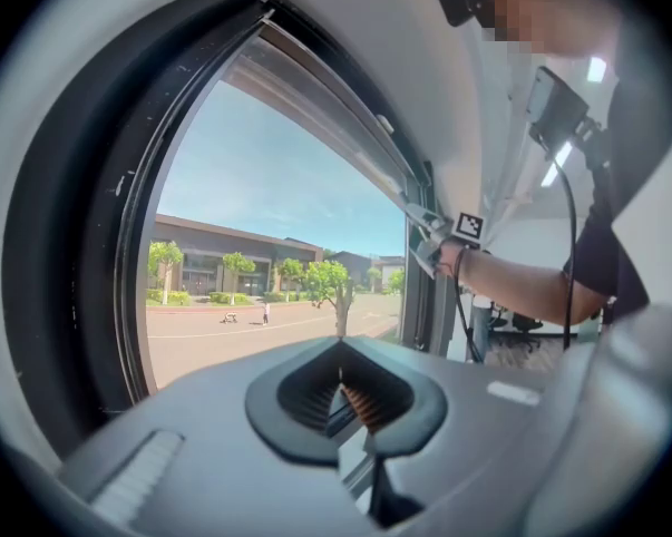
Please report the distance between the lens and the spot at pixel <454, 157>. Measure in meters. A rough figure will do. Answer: 0.58 meters
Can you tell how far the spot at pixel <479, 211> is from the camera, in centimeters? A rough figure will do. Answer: 101 centimeters
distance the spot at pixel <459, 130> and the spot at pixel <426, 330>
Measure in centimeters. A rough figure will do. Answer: 79 centimeters
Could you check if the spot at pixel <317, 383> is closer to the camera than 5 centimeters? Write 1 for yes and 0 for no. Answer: 0
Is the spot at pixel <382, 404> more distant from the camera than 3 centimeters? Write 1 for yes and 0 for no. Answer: 1
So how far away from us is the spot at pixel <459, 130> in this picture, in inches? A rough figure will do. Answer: 17 inches
